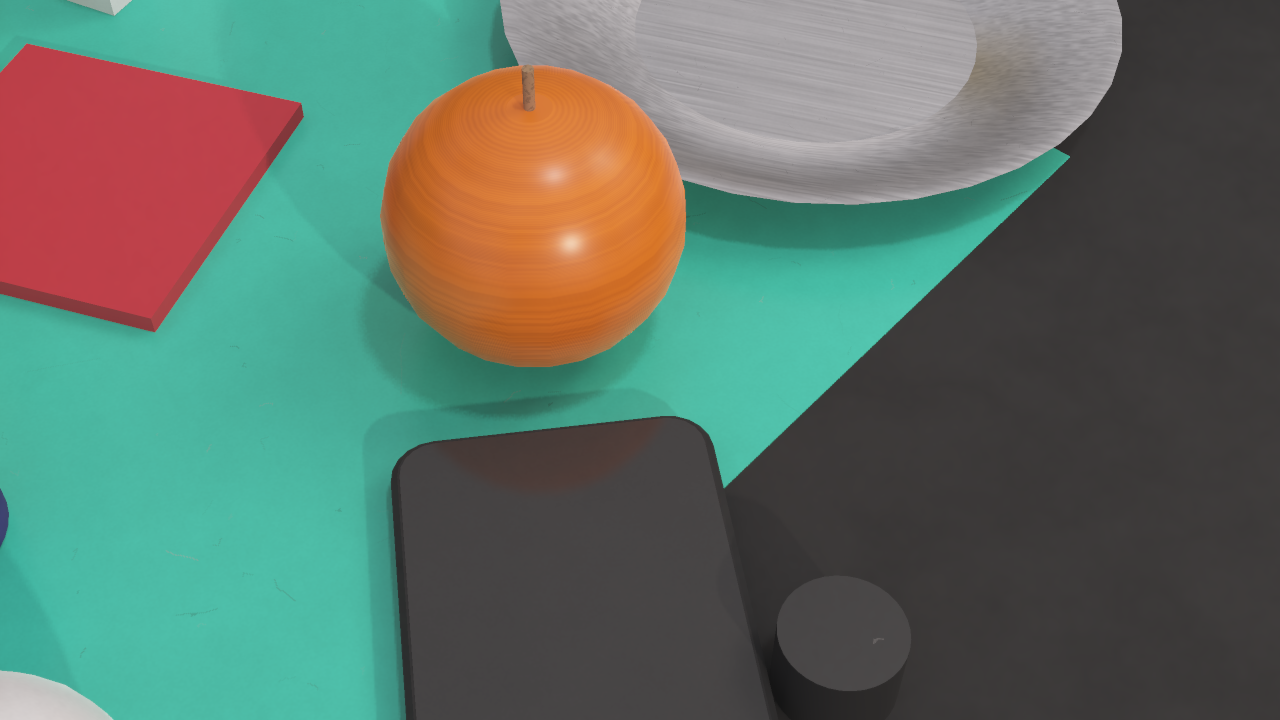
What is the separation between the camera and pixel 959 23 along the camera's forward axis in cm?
45.0

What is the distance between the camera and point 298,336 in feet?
1.225

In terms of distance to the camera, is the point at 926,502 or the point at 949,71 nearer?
the point at 926,502

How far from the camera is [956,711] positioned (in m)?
0.311

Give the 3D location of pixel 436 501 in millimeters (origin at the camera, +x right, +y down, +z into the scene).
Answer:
(-42, 29, 332)

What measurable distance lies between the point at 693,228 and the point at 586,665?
5.19 inches

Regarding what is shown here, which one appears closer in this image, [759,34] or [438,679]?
[438,679]

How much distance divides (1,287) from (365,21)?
13.1 cm

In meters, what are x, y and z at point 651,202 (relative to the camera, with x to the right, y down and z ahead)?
(0.002, -0.033, 0.335)

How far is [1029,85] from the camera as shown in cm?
42.1

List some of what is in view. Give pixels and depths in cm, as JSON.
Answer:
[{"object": "tile", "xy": [122, 180], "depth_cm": 40.1}]

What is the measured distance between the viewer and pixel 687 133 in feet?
1.334

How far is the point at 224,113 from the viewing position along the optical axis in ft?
1.373

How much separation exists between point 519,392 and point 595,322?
3.5 cm

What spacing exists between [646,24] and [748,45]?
29 mm

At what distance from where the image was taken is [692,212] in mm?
403

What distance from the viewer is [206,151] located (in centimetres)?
40.8

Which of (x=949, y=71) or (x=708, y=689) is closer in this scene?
(x=708, y=689)
